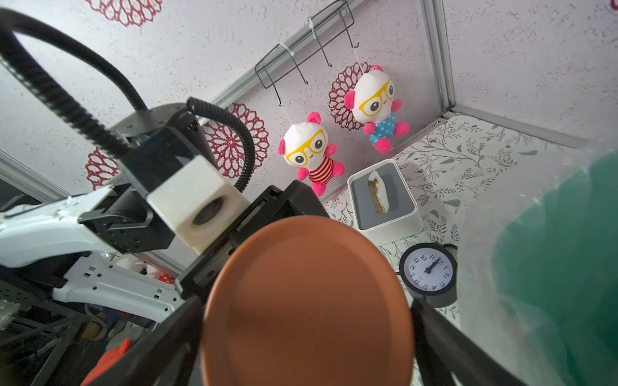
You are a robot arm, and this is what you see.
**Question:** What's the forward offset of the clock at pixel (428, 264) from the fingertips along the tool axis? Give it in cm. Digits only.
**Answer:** 21.1

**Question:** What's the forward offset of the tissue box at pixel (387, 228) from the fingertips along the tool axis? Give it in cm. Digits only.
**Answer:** 29.2

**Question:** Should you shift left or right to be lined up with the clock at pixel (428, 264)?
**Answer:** right

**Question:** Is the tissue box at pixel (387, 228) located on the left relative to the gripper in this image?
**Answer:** no

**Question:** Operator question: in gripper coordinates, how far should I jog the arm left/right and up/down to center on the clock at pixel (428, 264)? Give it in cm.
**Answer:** 20.2 right / 18.0 down

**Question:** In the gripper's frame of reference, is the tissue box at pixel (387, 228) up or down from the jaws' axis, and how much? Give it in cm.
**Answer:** 17.0 down

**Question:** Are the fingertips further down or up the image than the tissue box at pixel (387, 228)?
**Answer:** down

